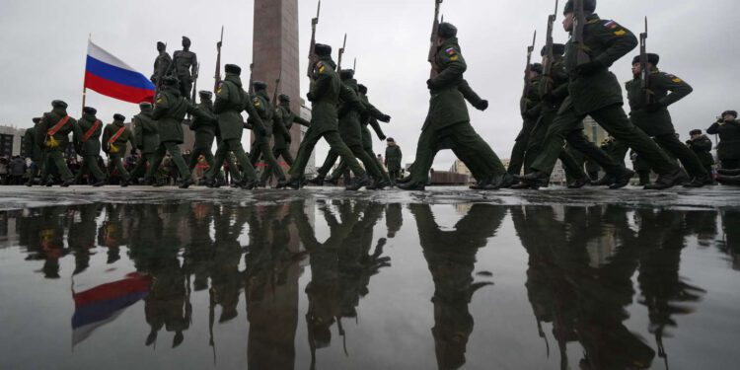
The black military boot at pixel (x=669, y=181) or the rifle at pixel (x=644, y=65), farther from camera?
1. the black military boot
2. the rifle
2

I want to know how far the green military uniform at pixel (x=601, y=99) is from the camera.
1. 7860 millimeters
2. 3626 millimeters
2

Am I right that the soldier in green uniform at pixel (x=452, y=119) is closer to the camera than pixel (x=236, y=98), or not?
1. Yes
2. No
1

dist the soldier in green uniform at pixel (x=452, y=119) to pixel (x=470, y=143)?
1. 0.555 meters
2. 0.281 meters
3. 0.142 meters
2

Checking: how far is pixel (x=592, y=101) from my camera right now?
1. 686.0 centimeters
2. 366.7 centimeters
2

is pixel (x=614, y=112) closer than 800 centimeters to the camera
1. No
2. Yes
2

